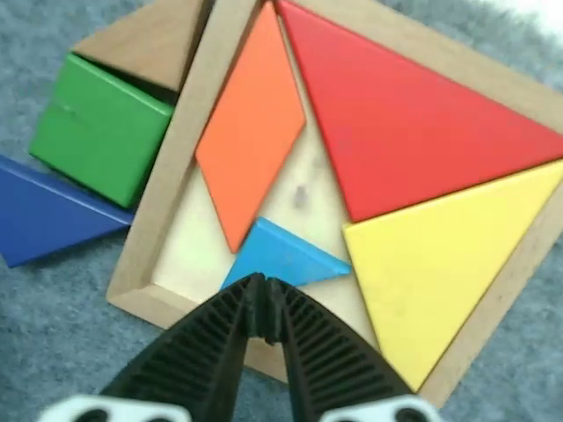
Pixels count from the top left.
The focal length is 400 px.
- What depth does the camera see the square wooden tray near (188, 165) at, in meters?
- ~0.119 meters.
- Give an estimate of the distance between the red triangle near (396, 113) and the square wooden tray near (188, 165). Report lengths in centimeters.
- ~6.2 centimeters.
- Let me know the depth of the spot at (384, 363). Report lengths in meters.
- ~0.088 meters.
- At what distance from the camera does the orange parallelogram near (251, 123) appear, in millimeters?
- ~114 millimeters.
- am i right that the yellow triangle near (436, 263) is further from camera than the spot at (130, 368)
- Yes.
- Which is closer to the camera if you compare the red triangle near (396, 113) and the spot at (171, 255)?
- The red triangle near (396, 113).
